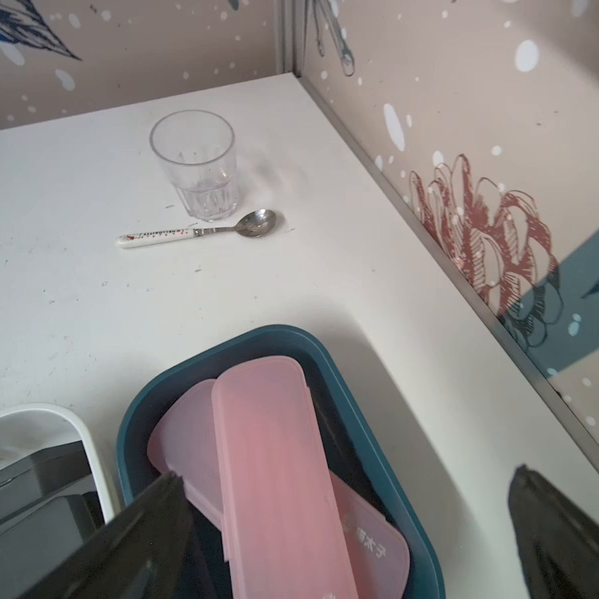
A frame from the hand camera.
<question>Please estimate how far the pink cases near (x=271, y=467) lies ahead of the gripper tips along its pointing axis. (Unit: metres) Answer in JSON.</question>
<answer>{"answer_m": 0.11}</answer>
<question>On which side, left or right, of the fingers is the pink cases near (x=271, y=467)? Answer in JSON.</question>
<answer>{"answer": "left"}</answer>
